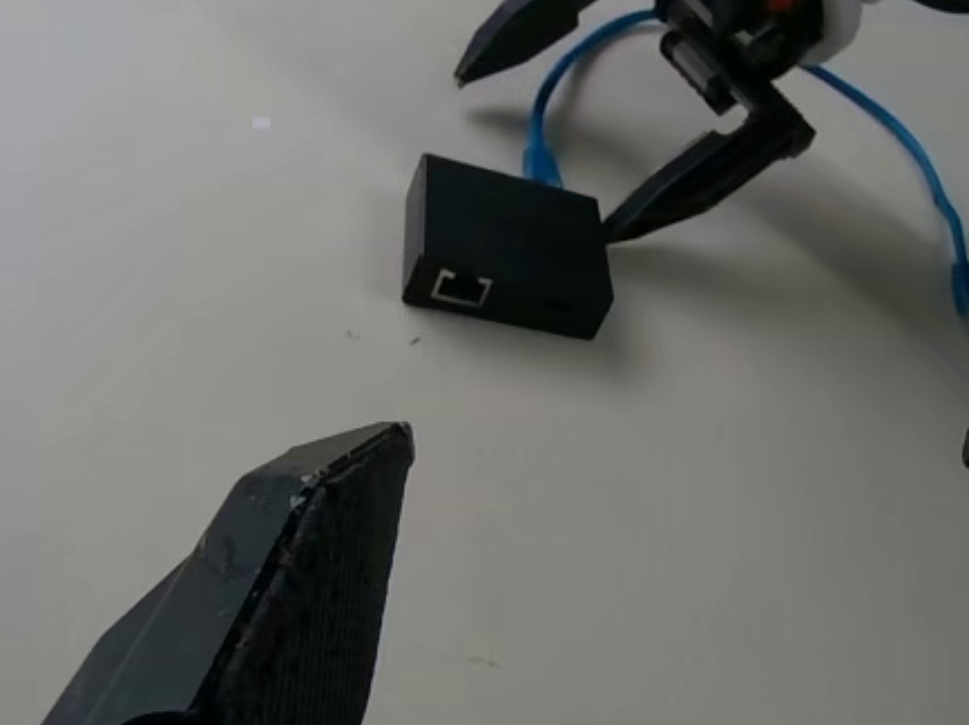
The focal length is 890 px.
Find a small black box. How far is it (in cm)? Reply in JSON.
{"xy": [503, 248], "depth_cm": 24.7}
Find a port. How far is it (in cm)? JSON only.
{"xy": [467, 293], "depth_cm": 24.0}
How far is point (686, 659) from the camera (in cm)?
20.7
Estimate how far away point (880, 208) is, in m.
0.381
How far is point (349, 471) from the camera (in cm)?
8.3
